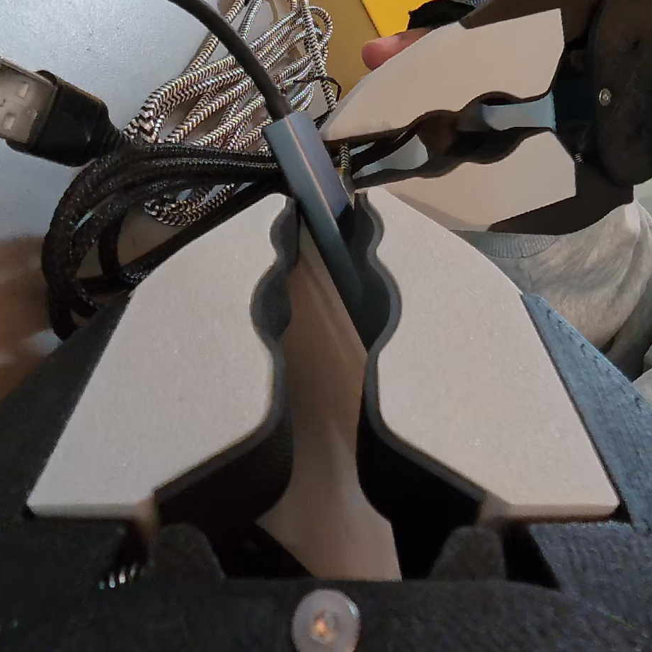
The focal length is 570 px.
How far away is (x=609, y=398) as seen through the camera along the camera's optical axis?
0.077 metres

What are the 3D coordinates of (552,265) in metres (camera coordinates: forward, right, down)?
(0.376, 0.152, -0.045)

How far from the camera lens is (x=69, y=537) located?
66 millimetres

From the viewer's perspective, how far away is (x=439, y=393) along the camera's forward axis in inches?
3.09

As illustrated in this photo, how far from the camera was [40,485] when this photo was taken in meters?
0.070

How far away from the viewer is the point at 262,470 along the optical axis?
0.075 m

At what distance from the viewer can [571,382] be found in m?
0.080

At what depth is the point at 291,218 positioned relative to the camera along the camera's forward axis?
0.118m

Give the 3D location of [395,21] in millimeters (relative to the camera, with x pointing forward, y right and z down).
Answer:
(372, 50, -219)

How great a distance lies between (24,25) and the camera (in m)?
0.129

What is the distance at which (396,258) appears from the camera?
0.101 metres
